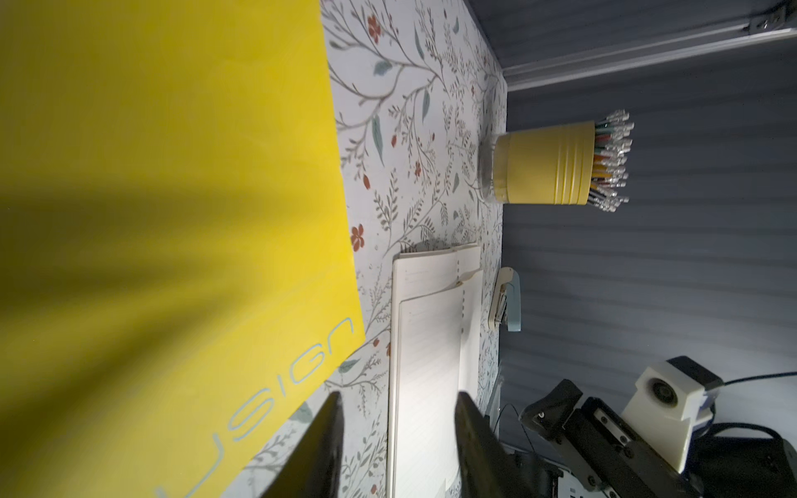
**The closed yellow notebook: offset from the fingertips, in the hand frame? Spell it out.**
seven centimetres left, then seven centimetres up, then two centimetres forward

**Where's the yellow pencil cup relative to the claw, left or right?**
right

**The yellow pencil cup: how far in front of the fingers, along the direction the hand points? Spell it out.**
thirty-five centimetres

